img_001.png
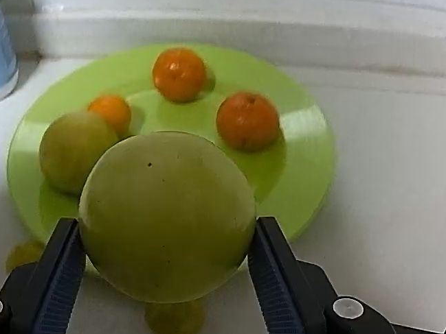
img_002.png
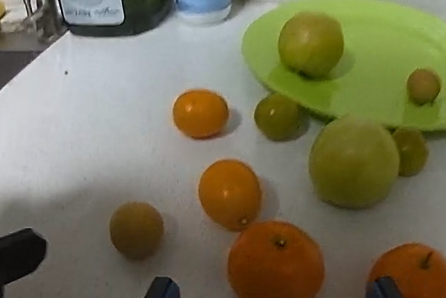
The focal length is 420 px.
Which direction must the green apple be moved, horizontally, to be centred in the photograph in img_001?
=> right
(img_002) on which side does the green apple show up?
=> right
